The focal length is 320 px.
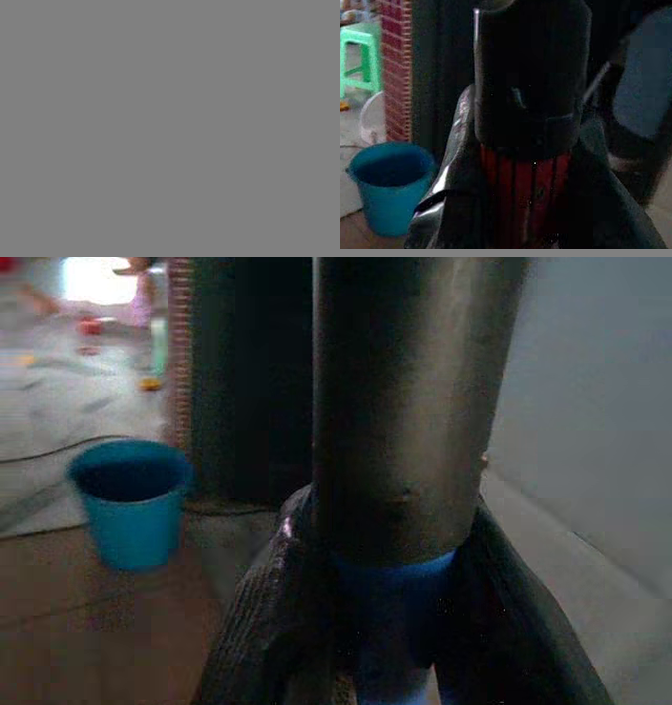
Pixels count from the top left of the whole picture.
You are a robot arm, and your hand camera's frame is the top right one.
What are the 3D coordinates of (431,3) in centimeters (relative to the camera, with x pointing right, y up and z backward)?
(-24.6, 40.0, -104.2)

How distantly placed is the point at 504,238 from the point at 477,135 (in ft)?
0.088

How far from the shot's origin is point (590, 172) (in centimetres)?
6.9

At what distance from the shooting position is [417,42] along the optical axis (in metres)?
1.077

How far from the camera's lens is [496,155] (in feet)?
0.213

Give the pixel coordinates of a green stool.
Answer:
(363,53)

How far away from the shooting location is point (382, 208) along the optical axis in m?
0.986

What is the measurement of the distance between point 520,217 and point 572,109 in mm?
27

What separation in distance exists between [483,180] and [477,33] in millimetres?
30

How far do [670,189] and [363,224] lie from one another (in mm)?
1000

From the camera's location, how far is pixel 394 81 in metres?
1.205

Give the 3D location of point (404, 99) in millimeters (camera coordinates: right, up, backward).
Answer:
(-389, 96, -1191)

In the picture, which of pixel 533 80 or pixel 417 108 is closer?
pixel 533 80

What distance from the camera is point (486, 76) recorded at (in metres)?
0.061

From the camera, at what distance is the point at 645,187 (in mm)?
709

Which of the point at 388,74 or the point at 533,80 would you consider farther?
the point at 388,74

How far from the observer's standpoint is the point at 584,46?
61 millimetres

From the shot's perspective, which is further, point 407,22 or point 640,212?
point 407,22
